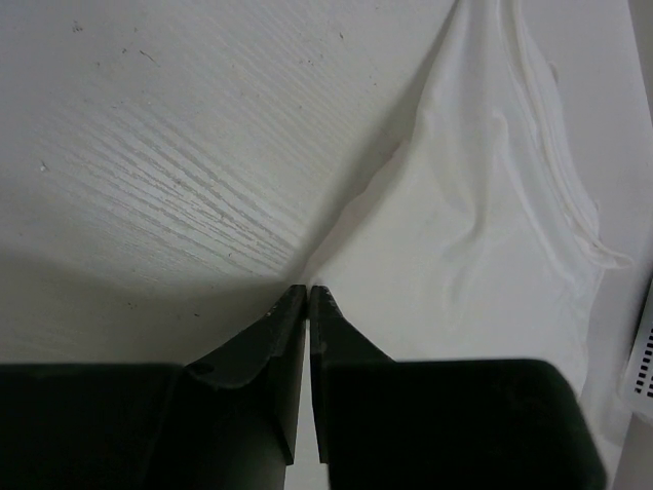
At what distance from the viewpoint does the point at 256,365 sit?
7.6cm

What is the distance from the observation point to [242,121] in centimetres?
12.8

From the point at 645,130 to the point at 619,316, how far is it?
0.721 feet

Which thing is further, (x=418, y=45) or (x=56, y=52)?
(x=418, y=45)

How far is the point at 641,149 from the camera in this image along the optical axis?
445 mm

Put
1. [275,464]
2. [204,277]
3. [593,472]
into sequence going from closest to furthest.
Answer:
[593,472], [275,464], [204,277]

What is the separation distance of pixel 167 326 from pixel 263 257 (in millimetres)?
39

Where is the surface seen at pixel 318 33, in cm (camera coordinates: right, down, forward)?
(-0.3, -7.5, 14.2)

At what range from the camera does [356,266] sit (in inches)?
6.69

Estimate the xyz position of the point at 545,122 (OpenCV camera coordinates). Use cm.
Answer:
(14.4, -8.0, 26.4)

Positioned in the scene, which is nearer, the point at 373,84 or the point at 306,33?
the point at 306,33

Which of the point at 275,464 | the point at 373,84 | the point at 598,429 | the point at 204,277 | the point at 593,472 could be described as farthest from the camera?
the point at 598,429

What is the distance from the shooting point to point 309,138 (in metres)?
0.146

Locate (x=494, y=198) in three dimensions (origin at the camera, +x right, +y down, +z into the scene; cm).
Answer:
(9.6, -2.6, 23.1)

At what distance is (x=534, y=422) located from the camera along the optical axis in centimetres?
3.1

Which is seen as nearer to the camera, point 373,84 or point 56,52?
point 56,52

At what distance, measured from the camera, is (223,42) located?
0.120 m

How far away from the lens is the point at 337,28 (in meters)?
0.147

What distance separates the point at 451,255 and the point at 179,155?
0.149m

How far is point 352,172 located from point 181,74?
7.4cm

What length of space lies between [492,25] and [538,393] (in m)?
0.231

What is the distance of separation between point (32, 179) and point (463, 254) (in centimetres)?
19.3

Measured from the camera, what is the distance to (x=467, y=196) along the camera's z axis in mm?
213
